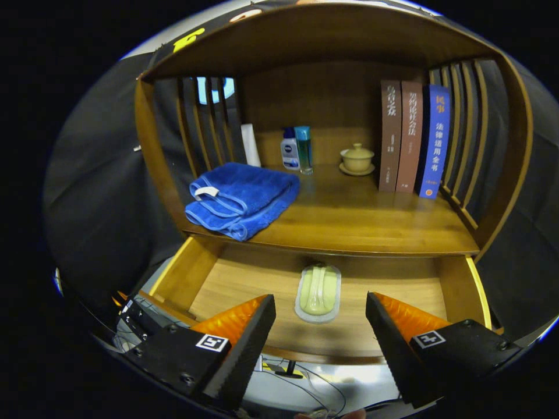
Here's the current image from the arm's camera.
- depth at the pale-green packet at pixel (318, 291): 0.284m
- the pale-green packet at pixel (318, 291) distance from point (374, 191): 0.252m
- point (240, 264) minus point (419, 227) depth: 0.156m
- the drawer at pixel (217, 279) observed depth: 0.374m
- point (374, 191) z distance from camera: 0.357m
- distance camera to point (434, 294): 0.224m
